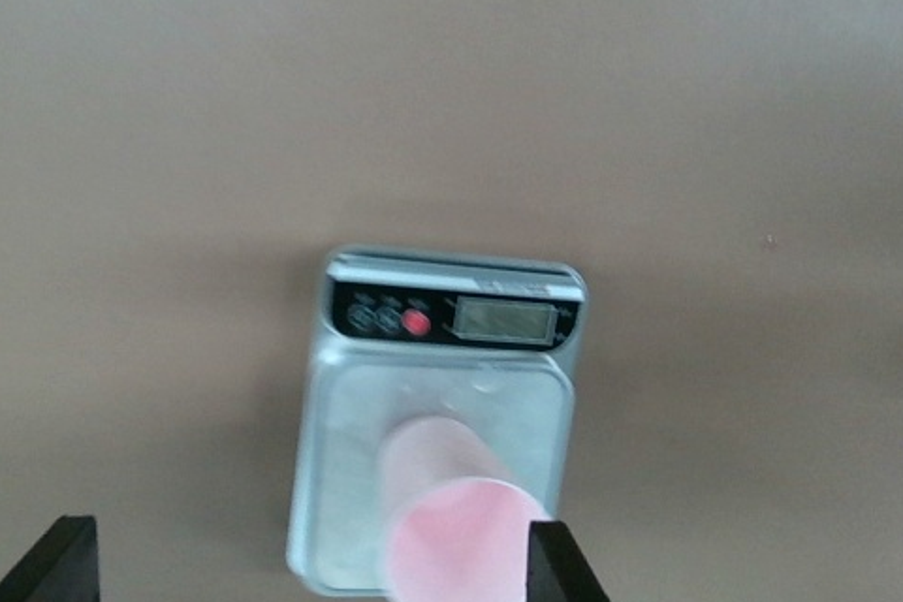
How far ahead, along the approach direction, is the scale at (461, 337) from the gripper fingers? About 222mm.
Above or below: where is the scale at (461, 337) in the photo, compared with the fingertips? Above.
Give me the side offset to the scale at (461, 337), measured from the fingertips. 63mm right.
